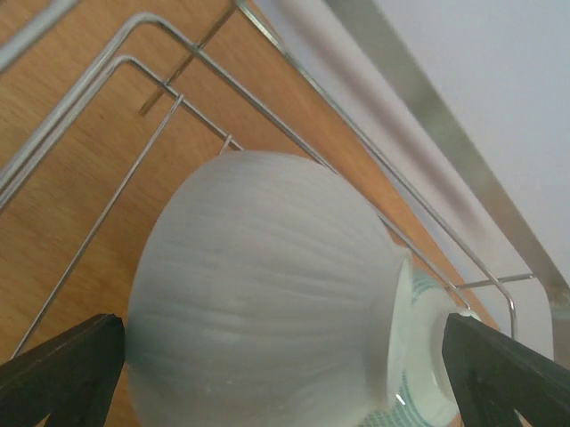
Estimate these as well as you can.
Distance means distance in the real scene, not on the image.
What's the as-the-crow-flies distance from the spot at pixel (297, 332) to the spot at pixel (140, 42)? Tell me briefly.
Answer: Around 166 millimeters, point to point.
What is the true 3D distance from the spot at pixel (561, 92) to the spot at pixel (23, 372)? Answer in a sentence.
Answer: I get 275 millimeters.
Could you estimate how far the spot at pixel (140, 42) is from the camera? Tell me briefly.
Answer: 176 millimeters from the camera.
